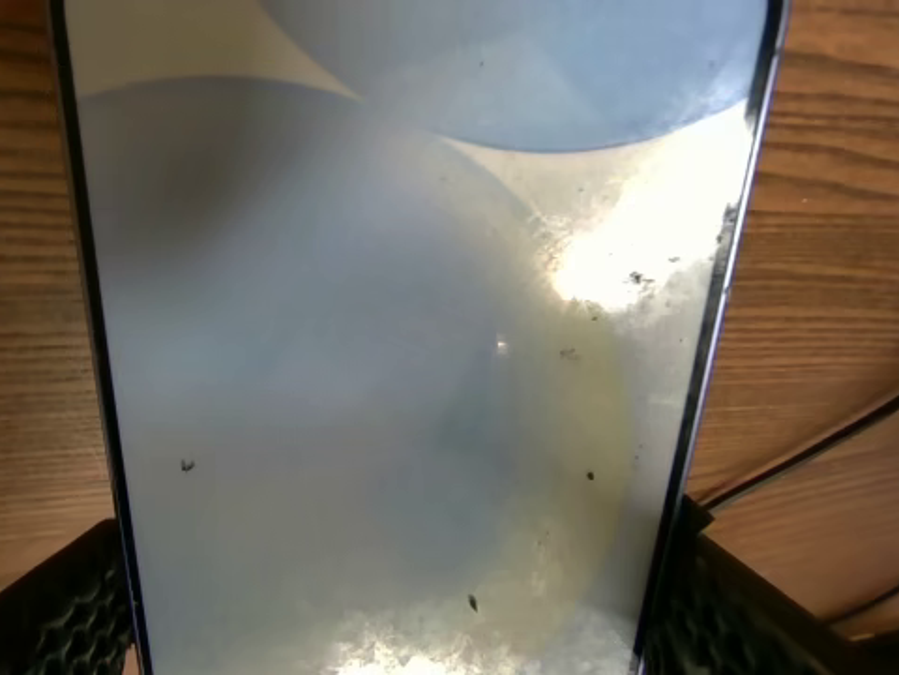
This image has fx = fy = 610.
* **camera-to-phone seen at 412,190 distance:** 2.5 inches
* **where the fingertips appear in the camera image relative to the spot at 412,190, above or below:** below
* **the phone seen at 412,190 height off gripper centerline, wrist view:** up by 2.3 inches
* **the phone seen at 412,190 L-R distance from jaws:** right by 0.2 inches
